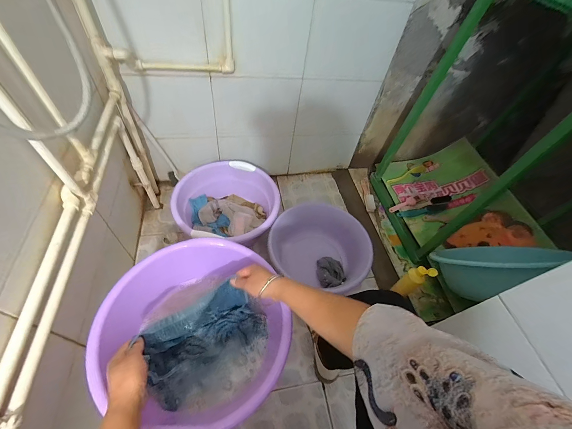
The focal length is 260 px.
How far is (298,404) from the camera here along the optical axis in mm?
735

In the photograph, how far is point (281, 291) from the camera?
46.3cm

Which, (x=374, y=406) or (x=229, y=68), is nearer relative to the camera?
(x=374, y=406)

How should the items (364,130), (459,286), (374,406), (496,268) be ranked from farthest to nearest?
(364,130), (459,286), (496,268), (374,406)

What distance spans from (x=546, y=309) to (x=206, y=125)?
3.509 feet

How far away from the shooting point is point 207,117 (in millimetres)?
996

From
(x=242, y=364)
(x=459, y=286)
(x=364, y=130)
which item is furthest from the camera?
(x=364, y=130)

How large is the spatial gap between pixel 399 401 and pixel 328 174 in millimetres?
1100

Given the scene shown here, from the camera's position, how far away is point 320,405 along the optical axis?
0.74 metres

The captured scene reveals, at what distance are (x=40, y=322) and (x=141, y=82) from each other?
0.73 m

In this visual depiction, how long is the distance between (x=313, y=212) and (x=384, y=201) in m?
0.38

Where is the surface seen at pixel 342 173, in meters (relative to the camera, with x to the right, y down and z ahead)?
(0.279, -0.203, 1.301)

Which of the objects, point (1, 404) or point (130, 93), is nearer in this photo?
point (1, 404)

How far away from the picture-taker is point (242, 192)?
1141mm

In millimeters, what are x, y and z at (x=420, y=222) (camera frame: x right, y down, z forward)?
(560, 35, 1085)

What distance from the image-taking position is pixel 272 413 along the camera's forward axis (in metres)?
0.72

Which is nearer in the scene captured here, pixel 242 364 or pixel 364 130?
pixel 242 364

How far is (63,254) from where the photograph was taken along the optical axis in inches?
20.84

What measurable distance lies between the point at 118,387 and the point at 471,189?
133.7 centimetres

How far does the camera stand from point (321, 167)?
1296 mm

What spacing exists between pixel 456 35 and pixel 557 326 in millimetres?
891

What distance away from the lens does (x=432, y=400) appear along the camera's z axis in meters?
0.26

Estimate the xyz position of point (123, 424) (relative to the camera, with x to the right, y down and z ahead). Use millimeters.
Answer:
(-202, 261, 325)
